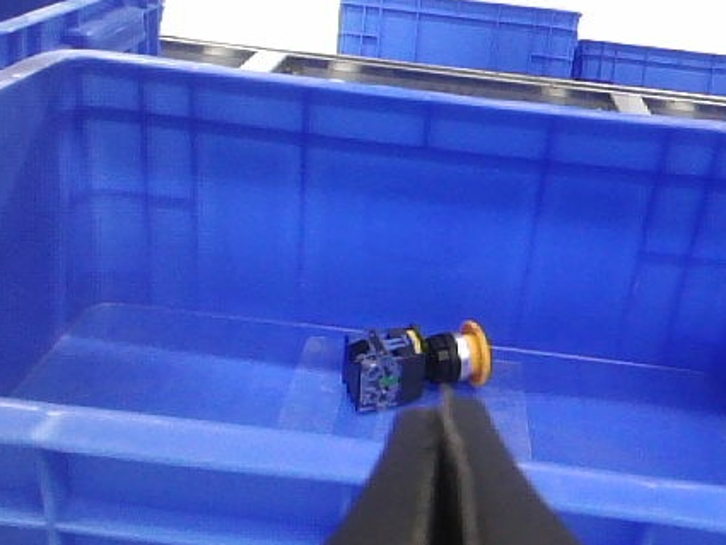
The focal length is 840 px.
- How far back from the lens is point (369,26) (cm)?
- about 147.9 centimetres
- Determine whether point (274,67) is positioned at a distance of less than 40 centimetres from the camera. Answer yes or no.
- no
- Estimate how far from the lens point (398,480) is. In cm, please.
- about 9.2 centimetres
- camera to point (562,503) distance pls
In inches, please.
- about 7.3 inches
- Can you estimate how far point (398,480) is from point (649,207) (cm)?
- about 42.0 centimetres
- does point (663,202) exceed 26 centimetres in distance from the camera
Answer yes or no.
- yes
